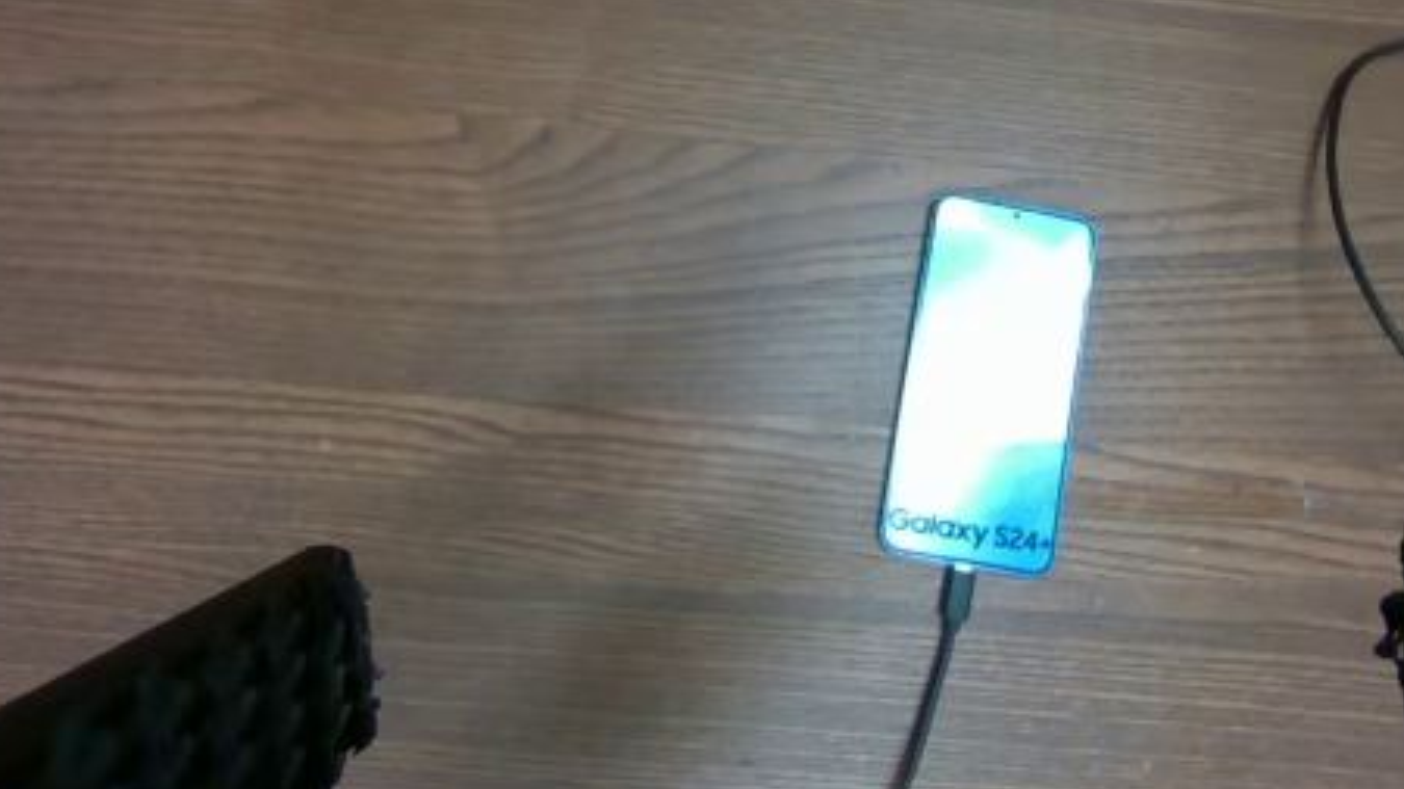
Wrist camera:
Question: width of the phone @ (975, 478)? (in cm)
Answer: 7.6 centimetres

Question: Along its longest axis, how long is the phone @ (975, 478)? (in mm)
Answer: 156 millimetres

